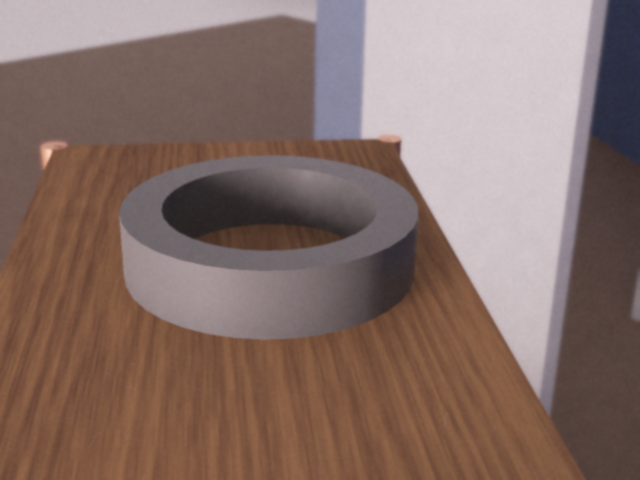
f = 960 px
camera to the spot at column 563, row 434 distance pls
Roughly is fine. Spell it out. two hundred sixteen centimetres
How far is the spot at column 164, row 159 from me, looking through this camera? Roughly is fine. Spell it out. forty-five centimetres
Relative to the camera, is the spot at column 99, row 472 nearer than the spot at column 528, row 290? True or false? true
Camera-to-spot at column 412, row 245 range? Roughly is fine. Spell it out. thirty-two centimetres
